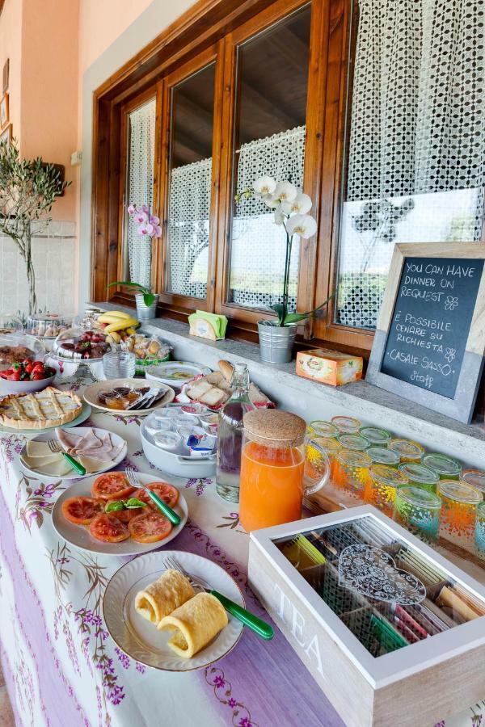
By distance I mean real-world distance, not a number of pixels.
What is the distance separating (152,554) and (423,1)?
4.23 ft

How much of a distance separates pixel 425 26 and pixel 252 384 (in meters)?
0.98

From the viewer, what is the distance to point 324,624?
0.44 metres

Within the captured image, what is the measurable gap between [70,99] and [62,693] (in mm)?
3042

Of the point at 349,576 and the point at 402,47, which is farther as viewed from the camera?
the point at 402,47

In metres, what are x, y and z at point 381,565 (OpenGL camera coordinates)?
(0.17, -0.25, -0.54)

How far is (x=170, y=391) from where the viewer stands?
1364mm

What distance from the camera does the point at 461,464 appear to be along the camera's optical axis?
85 cm

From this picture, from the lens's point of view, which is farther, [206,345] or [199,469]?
[206,345]

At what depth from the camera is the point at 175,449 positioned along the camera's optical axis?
0.92 meters

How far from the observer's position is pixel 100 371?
1.53 m

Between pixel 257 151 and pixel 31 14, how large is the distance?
2083 mm

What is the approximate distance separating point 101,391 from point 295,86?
1.11 meters

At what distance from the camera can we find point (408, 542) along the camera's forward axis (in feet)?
1.86

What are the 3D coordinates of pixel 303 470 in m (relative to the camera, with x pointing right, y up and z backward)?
(0.10, -0.17, -0.71)

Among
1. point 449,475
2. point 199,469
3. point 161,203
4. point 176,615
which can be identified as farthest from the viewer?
point 161,203

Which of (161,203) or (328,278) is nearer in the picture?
(328,278)

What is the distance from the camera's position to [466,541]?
680 millimetres

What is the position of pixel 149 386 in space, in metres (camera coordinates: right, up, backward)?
(-0.29, -0.07, -1.39)

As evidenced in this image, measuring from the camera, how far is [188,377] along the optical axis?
149 cm

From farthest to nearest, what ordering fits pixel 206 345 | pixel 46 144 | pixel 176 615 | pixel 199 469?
pixel 46 144
pixel 206 345
pixel 199 469
pixel 176 615

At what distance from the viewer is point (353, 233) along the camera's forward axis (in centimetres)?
119

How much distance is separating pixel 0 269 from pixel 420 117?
2498 mm
